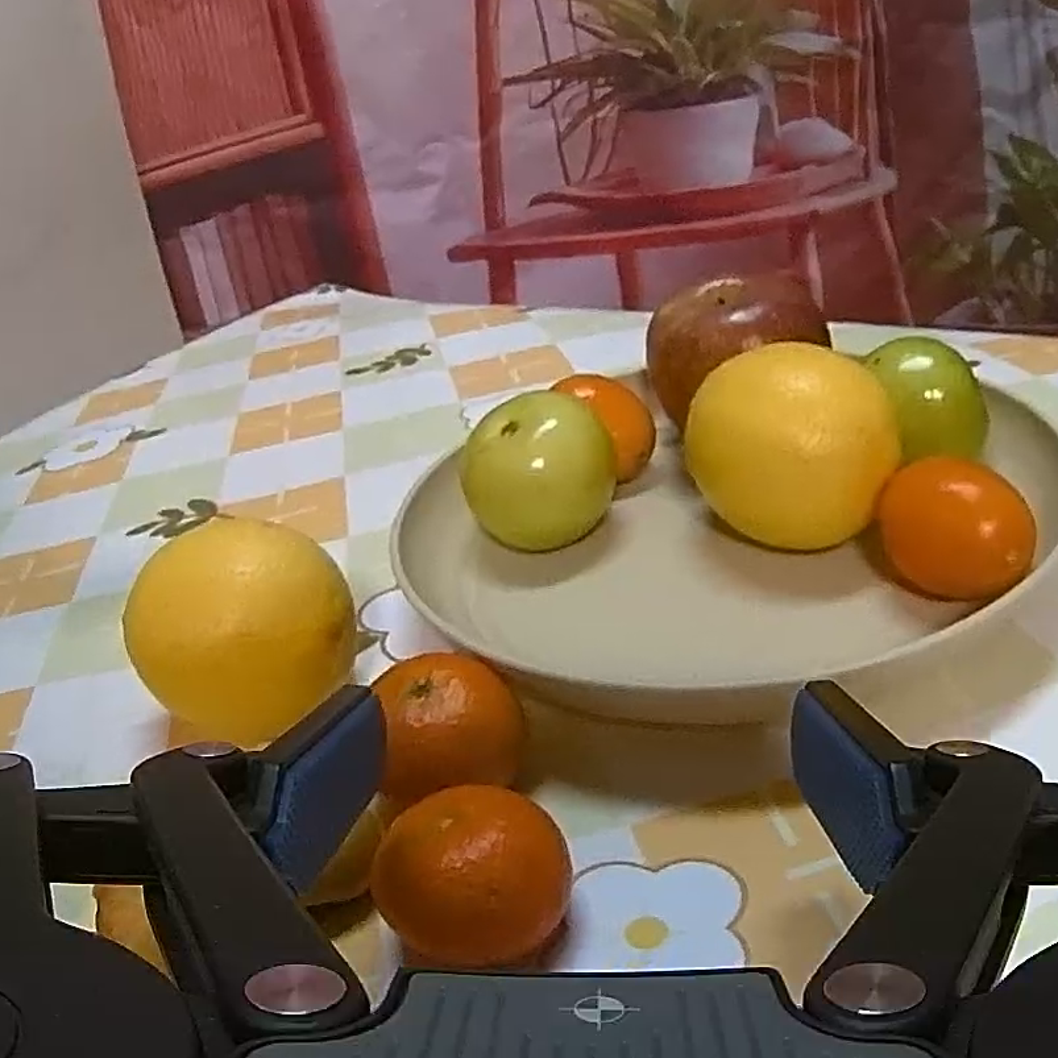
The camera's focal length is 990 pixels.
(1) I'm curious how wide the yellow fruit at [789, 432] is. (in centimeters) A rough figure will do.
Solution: About 6cm
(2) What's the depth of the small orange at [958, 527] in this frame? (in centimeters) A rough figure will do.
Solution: About 23cm
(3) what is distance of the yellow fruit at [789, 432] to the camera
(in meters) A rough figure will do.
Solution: About 0.25m
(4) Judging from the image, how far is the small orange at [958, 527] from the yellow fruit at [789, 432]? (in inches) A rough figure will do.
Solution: About 2in
